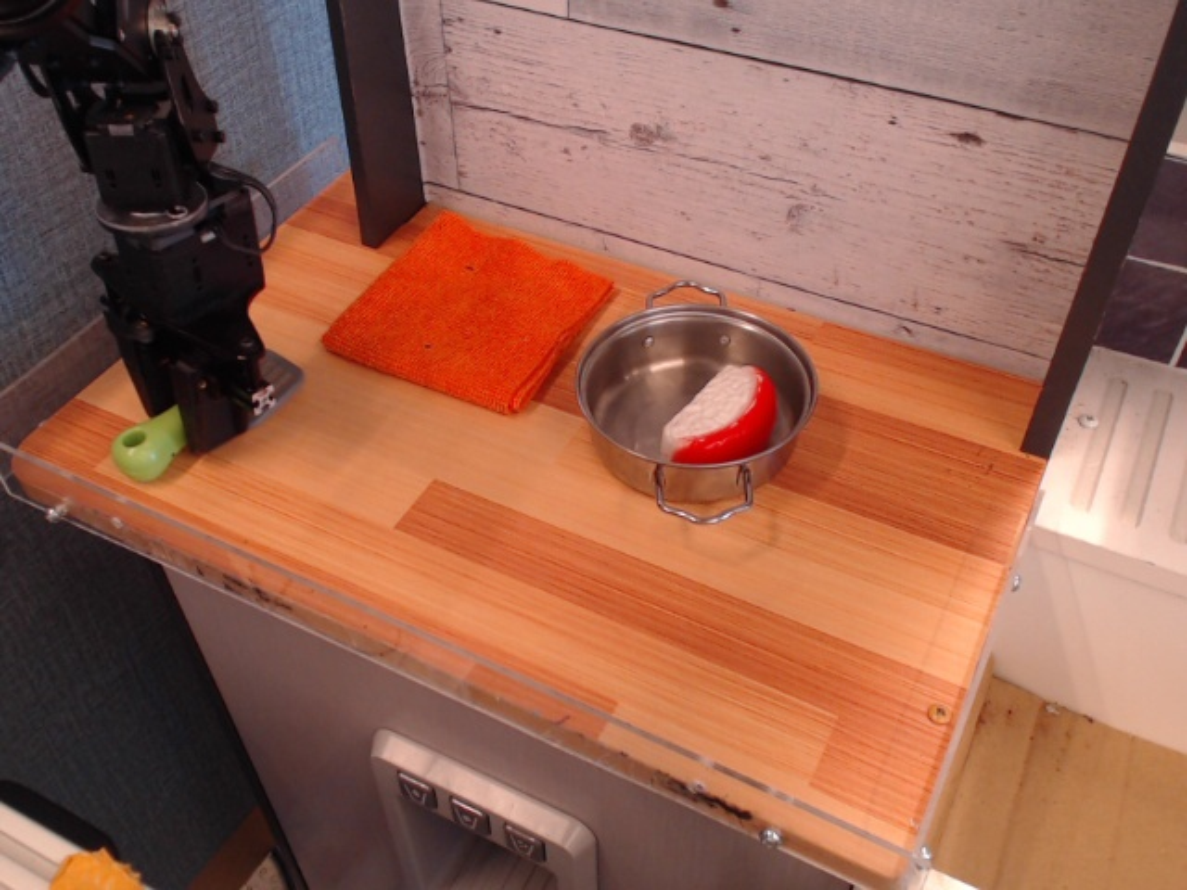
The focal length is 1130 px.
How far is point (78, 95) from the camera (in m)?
0.374
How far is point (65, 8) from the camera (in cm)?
30.1
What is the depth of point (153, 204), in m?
0.410
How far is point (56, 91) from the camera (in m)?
0.384
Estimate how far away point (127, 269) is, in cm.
43.6
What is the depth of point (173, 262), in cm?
42.4
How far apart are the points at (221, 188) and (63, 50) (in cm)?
10.9
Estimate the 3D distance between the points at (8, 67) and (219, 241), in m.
0.103
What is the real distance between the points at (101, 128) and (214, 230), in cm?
5.5
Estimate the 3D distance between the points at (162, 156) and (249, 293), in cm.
7.3
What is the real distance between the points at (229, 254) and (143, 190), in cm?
4.4
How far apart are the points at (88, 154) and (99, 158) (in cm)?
1.5
